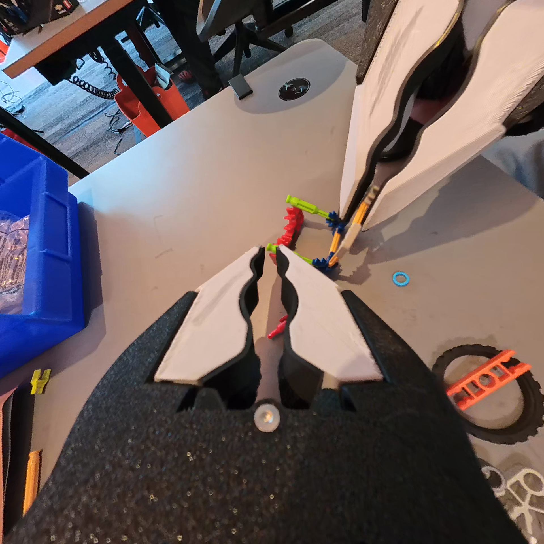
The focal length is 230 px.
The distance between the camera and the black tyre at (441, 365) comes out to 12.3 cm.
From the lens, the counter at (206, 176) is about 24.2 cm away.
The straight-line distance between the spot at (460, 180) and the counter at (206, 176) is 22.2 cm.
The distance between the lens and the blue bin at (44, 235) is 20.0 cm.
The spot at (460, 180) appears at a camera distance of 16.4 cm.
Seen from the camera, the spot at (72, 222) lies at a depth of 25.1 cm.
